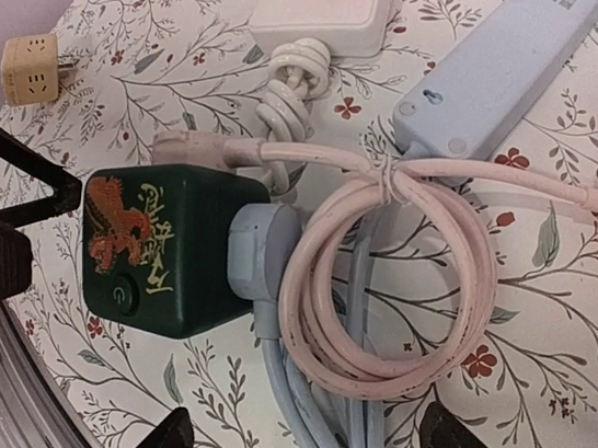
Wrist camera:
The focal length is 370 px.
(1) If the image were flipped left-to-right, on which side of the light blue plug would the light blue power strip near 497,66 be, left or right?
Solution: Left.
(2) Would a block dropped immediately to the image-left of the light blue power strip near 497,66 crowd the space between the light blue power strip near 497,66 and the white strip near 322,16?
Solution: Yes.
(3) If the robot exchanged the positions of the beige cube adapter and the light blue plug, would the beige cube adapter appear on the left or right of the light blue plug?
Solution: Right.
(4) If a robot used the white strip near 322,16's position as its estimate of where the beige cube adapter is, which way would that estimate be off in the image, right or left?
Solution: Right.
